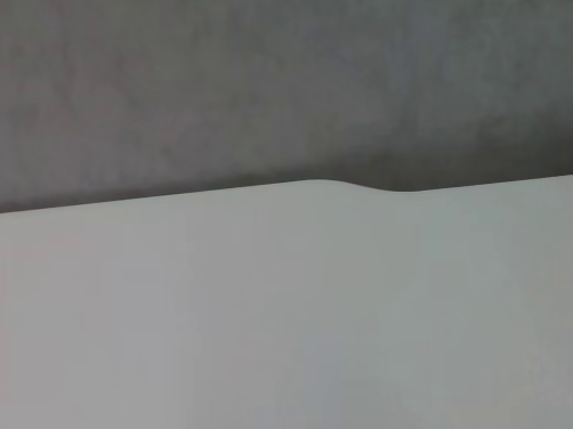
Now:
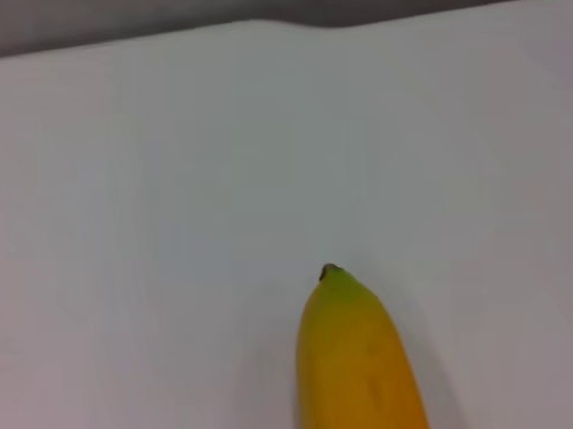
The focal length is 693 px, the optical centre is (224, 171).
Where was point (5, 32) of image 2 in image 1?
[88, 173]
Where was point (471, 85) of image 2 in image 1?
[540, 249]
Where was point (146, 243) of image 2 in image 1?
[209, 390]
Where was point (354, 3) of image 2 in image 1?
[420, 162]
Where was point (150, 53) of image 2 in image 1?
[221, 198]
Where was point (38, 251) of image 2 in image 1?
[102, 390]
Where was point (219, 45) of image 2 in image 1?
[288, 194]
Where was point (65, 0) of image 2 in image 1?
[147, 147]
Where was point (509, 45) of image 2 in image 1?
out of view
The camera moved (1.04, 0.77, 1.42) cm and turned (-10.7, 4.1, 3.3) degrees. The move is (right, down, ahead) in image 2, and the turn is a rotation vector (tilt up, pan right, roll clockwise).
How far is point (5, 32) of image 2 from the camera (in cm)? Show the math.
In image 1: (88, 173)
Lens distortion: small
Without the rotation = (88, 173) rotated by (10.7, -4.1, -3.3) degrees = (29, 51)
Disparity in x = 29 − 5 = 24 px
Pixels from centre = 29 − 224 = -195 px
Depth = (focal length × move right − pixels from centre × move ahead) / disparity = (693 × 1.04 − (-195) × 1.42) / 24 = (720.72 − (-276.9)) / 24 = 997.62 / 24 = 41.6 cm
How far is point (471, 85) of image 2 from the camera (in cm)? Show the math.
In image 1: (540, 249)
Lens distortion: small
Without the rotation = (540, 249) rotated by (10.7, -4.1, -3.3) degrees = (482, 102)
Disparity in y = 102 − 85 = 17 px
Pixels from centre = 102 − 171 = -69 px
Depth = (focal length × move down − pixels from centre × move ahead) / disparity = (693 × 0.77 − (-69) × 1.42) / 17 = (533.61 − (-97.98)) / 17 = 631.59 / 17 = 37.2 cm
